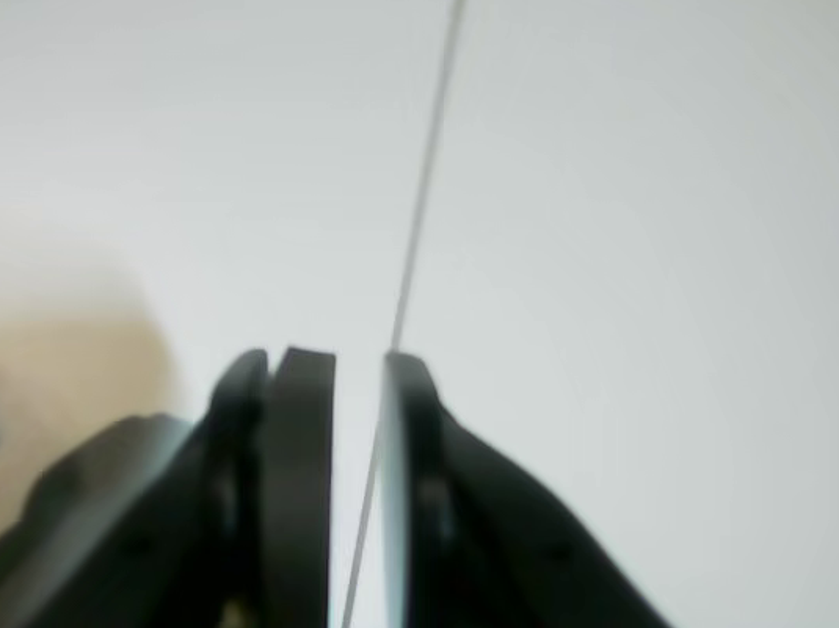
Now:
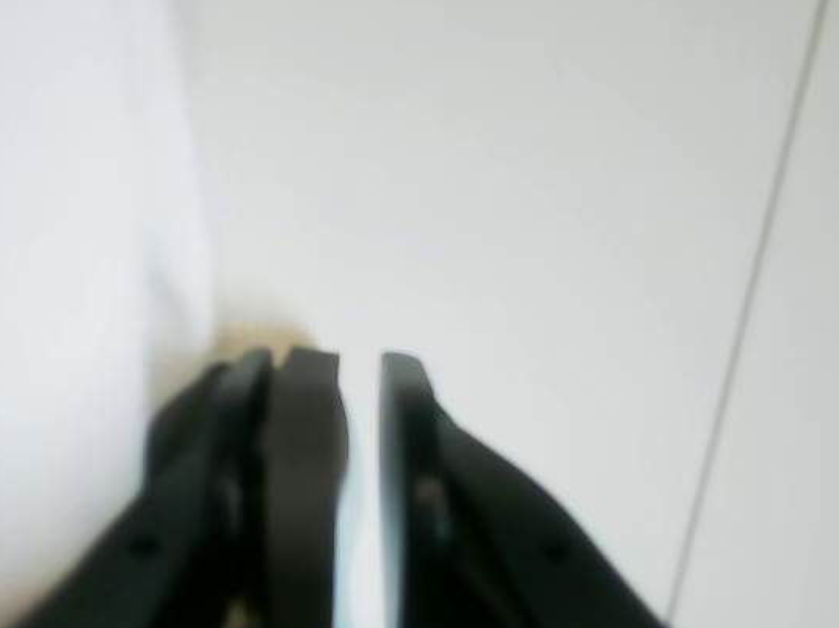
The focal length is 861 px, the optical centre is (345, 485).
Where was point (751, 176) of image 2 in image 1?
[421, 188]
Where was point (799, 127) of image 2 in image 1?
[468, 136]
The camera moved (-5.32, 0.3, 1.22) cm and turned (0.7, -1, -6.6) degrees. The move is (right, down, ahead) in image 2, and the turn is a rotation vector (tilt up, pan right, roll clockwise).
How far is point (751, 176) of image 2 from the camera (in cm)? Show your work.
In image 1: (421, 188)
Lens distortion: small
Corrected for the turn = (421, 188) rotated by (-0.7, 1, 6.6) degrees = (469, 211)
Shift in x = 469 - 751 = -282 px
Pixels from centre = 469 - 345 = 124 px
Depth = (focal length × move right - pixels from centre × move ahead) / shift = (861 × (-5.32) - 124 × 1.22) / (-282) = (-4580.52 - 151.28) / (-282) = -4731.8 / (-282) = 16.8 cm
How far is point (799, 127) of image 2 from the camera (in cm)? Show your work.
In image 1: (468, 136)
Lens distortion: small
Corrected for the turn = (468, 136) rotated by (-0.7, 1, 6.6) degrees = (521, 164)
Shift in x = 521 - 799 = -278 px
Pixels from centre = 521 - 345 = 176 px
Depth = (focal length × move right - pixels from centre × move ahead) / shift = (861 × (-5.32) - 176 × 1.22) / (-278) = (-4580.52 - 214.72) / (-278) = -4795.24 / (-278) = 17.2 cm
